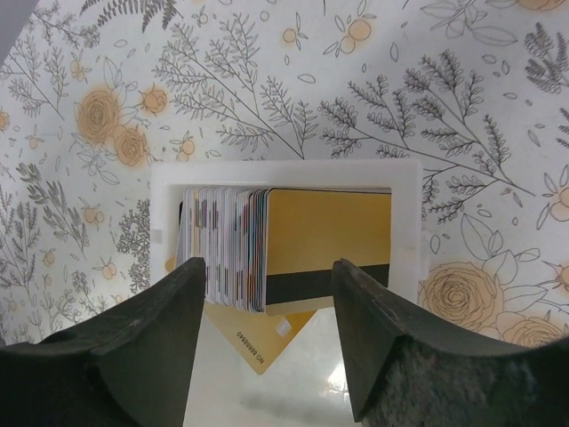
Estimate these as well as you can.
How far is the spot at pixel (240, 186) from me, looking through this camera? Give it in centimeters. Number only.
16.8
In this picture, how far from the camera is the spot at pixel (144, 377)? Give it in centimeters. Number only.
7.8
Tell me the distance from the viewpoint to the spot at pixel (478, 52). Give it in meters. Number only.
0.198
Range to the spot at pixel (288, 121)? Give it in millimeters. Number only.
236
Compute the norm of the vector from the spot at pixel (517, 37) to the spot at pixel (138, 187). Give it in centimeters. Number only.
24.8
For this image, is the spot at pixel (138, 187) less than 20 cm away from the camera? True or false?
False
